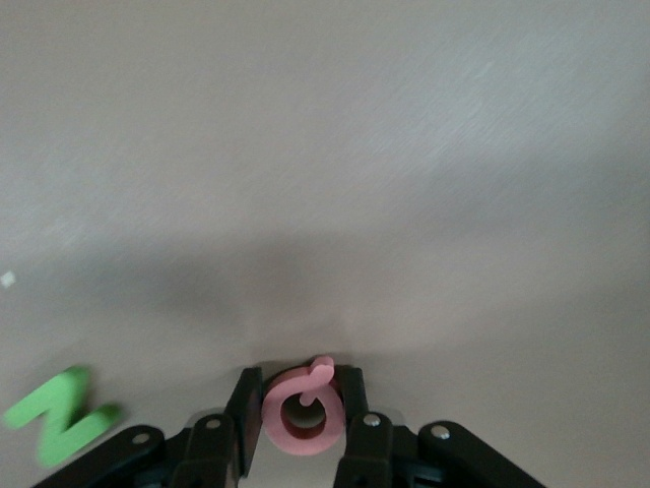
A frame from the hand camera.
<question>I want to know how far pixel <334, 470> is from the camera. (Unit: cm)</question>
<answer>I'd say 16.5 centimeters.</answer>
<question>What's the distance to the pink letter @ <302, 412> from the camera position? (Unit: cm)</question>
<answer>15.8 centimeters from the camera.</answer>
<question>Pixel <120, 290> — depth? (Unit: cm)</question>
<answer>15.7 centimeters or so.</answer>
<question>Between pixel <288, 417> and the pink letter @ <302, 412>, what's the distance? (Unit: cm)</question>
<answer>roughly 0.6 centimeters</answer>
